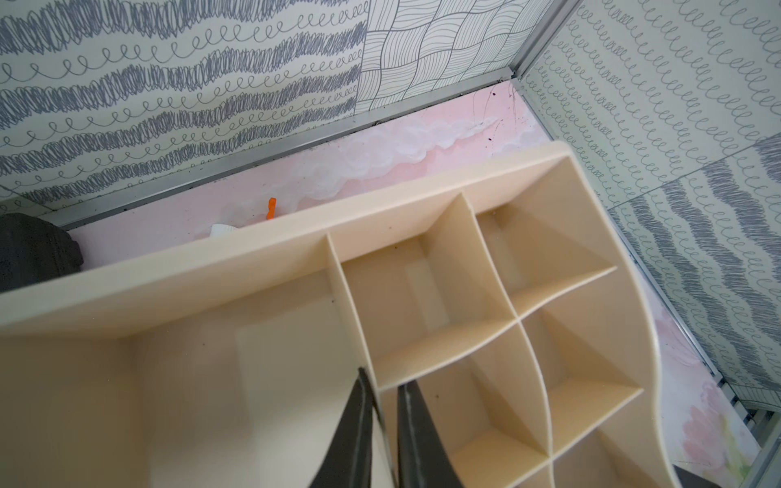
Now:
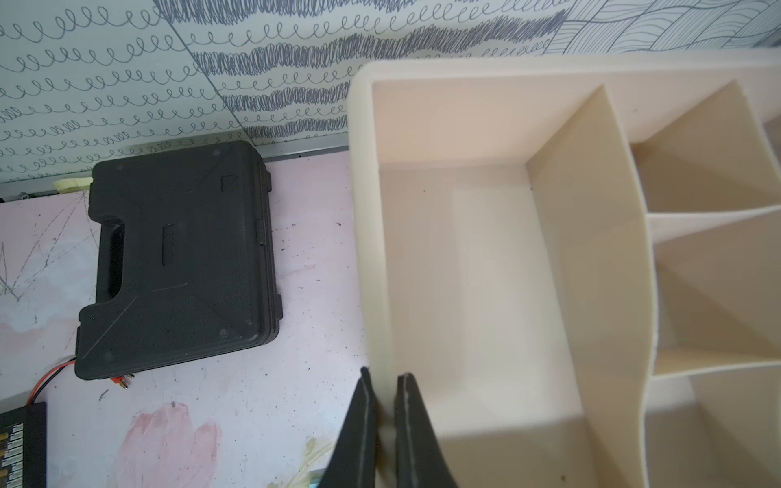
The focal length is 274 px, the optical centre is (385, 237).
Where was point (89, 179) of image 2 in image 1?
out of view
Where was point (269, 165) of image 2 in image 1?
[75, 232]
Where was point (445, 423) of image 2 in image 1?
out of view
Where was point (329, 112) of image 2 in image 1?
[144, 153]
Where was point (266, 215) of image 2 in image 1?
hidden
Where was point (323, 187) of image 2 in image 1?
[159, 240]
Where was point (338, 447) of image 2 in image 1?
on the gripper
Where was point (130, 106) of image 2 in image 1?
out of view
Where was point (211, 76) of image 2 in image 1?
out of view
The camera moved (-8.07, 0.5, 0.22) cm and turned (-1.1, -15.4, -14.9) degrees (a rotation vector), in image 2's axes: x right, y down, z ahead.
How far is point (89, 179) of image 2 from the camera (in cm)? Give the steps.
In image 1: out of view, so can't triangulate
Estimated depth ≈ 39.3 cm
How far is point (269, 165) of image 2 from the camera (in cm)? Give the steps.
In image 1: (75, 232)
Lens distortion: small
Without the rotation = (75, 232) rotated by (1.1, 15.4, 14.9) degrees = (214, 173)
Parallax in x = 214 - 269 = -55 px
Pixels from centre = 214 - 385 = -171 px
Depth = (focal length * move right - pixels from centre * move ahead) / parallax = (274 * (-8.07) - (-171) * 0.22) / (-55) = (-2211.18 - (-37.62)) / (-55) = -2173.56 / (-55) = 39.5 cm
